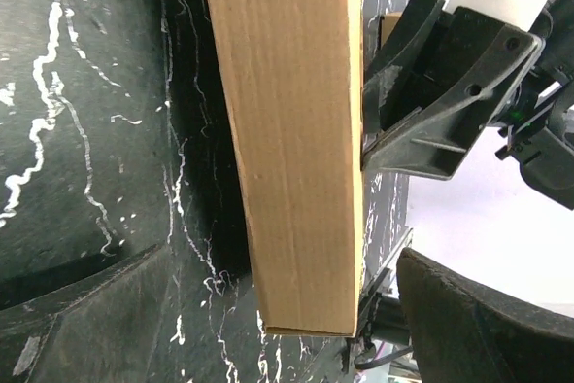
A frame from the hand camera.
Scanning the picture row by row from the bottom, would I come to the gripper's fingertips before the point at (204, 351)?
No.
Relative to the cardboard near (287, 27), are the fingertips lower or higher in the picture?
Lower.
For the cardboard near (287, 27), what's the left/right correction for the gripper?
Right 2mm.
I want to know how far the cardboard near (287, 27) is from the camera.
129mm.
